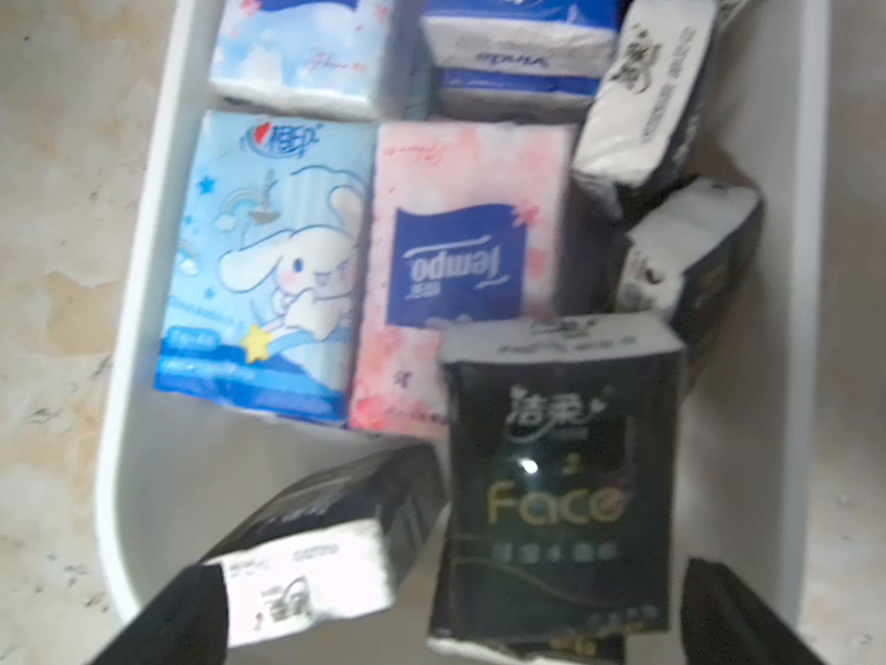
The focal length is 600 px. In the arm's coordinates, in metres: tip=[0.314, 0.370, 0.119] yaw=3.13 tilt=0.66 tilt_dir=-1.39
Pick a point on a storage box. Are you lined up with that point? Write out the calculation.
Storage box: pixel (808, 104)
Where the gripper would land if lowered vertically: (447, 561)
Gap right in the image ~ 0.079 m
Gap up in the image ~ 0.089 m
Image right, in the arm's axes = (cos(yaw), sin(yaw)) = (cos(3.13), sin(3.13)) = (-1.000, 0.012)
Image up, in the arm's axes = (-sin(yaw), cos(yaw)) = (-0.012, -1.000)
Move = gap right * image right + gap up * image up = 0.079 * (-1.000, 0.012) + 0.089 * (-0.012, -1.000) = (-0.080, -0.088) m
New position = tip + move = (0.314, 0.370) + (-0.080, -0.088) = (0.234, 0.282) m
Length of the move = sqrt((-0.080)**2 + (-0.088)**2) = 0.119 m
Lined up (within 0.02 m)? 0.119 >= 0.02, so no
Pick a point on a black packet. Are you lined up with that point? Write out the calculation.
Black packet: pixel (558, 484)
Where the gripper would land if lowered vertically: (447, 561)
Gap right in the image ~ 0.022 m
Gap up in the image ~ 0.014 m
Image right, in the arm's axes = (cos(yaw), sin(yaw)) = (cos(3.13), sin(3.13)) = (-1.000, 0.012)
Image up, in the arm's axes = (-sin(yaw), cos(yaw)) = (-0.012, -1.000)
Move = gap right * image right + gap up * image up = 0.022 * (-1.000, 0.012) + 0.014 * (-0.012, -1.000) = (-0.022, -0.014) m
New position = tip + move = (0.314, 0.370) + (-0.022, -0.014) = (0.292, 0.356) m
Length of the move = sqrt((-0.022)**2 + (-0.014)**2) = 0.026 m
Lined up (within 0.02 m)? 0.026 >= 0.02, so no
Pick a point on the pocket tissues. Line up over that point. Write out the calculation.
Pocket tissues: pixel (472, 254)
Where the gripper would land if lowered vertically: (447, 561)
Gap right in the image ~ 0.004 m
Gap up in the image ~ 0.060 m
Image right, in the arm's axes = (cos(yaw), sin(yaw)) = (cos(3.13), sin(3.13)) = (-1.000, 0.012)
Image up, in the arm's axes = (-sin(yaw), cos(yaw)) = (-0.012, -1.000)
Move = gap right * image right + gap up * image up = 0.004 * (-1.000, 0.012) + 0.060 * (-0.012, -1.000) = (-0.005, -0.060) m
New position = tip + move = (0.314, 0.370) + (-0.005, -0.060) = (0.309, 0.310) m
Length of the move = sqrt((-0.005)**2 + (-0.060)**2) = 0.060 m
Already lined up (within 0.02 m)? 0.060 >= 0.02, so no
